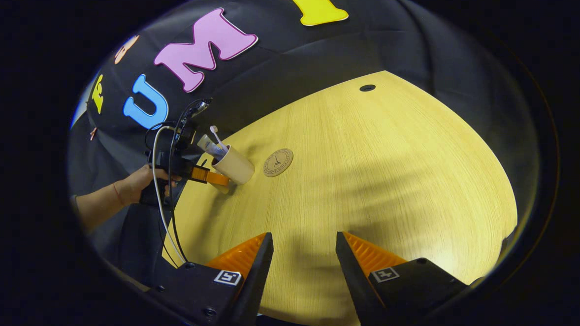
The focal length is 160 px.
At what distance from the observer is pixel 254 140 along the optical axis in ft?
1.873

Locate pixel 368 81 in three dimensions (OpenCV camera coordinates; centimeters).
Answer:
(27.0, -33.2, 43.9)

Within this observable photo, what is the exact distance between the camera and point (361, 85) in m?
0.438

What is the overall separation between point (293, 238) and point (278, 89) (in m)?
0.569

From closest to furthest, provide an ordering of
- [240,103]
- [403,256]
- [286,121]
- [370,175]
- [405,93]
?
[403,256] < [370,175] < [405,93] < [286,121] < [240,103]

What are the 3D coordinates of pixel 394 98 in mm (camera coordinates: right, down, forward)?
(267, -193, 314)

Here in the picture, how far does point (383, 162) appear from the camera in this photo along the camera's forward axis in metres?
0.233

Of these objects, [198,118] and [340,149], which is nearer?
[340,149]

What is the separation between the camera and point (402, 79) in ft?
1.112

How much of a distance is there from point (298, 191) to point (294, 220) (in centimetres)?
6.8

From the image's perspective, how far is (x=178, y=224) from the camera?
21.53 inches

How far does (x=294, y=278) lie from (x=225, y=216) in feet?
0.885

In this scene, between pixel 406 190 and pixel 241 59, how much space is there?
620 millimetres

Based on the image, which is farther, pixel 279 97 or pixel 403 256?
pixel 279 97

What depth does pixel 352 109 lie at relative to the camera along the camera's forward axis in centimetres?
37.8

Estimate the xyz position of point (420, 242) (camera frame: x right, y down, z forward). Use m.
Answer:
(0.159, 0.110, 0.120)

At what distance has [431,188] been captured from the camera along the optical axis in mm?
153

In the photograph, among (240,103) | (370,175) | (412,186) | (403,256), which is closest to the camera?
(403,256)

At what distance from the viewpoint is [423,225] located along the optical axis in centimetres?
13.1

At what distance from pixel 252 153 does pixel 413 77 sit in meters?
0.739

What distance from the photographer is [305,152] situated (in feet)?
1.207

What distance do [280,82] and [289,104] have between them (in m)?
0.118

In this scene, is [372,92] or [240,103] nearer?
[372,92]
